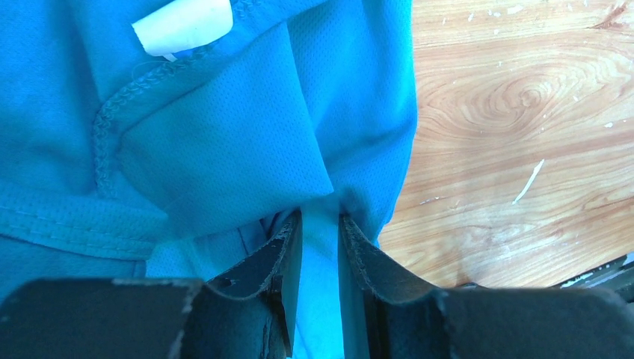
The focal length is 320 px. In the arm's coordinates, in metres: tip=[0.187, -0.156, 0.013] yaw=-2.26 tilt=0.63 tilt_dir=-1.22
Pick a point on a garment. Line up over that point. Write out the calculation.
Garment: pixel (166, 155)
Spot straight below the gripper: (319, 219)
Offset right in the image: about -0.060 m
Offset up in the image: about 0.036 m
Image right, in the arm's axes = (cos(yaw), sin(yaw)) = (cos(-2.26), sin(-2.26)) = (-0.636, -0.772)
Image up, in the arm's axes = (-sin(yaw), cos(yaw)) = (0.772, -0.636)
Move = offset right * image right + offset up * image up = -0.060 * (-0.636, -0.772) + 0.036 * (0.772, -0.636) = (0.066, 0.023) m
New position = tip + move = (0.187, -0.156) + (0.066, 0.023) = (0.253, -0.133) m
Distance to move = sqrt(0.066^2 + 0.023^2) = 0.070 m
Lined up to begin with (within 0.02 m)? 0.070 >= 0.02, so no
